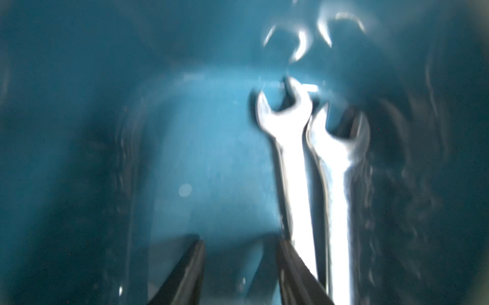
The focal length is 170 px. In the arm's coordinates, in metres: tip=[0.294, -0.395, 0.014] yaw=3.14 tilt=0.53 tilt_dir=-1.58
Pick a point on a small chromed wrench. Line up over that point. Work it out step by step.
Small chromed wrench: at (284, 124)
Spot straight below the gripper: (242, 246)
Error right in the picture ≈ 0.024 m
Error up in the picture ≈ 0.063 m
Picture right, in the arm's axes = (cos(yaw), sin(yaw)) = (cos(3.14), sin(3.14)) = (-1.000, 0.002)
Picture up, in the arm's axes = (-sin(yaw), cos(yaw)) = (-0.002, -1.000)
Move = error right * picture right + error up * picture up = 0.024 * (-1.000, 0.002) + 0.063 * (-0.002, -1.000) = (-0.024, -0.063) m
New position = tip + move = (0.294, -0.395) + (-0.024, -0.063) = (0.270, -0.458) m
Length of the move = sqrt((-0.024)^2 + (-0.063)^2) = 0.067 m
Lined up before the move (within 0.02 m)? 0.067 >= 0.02, so no
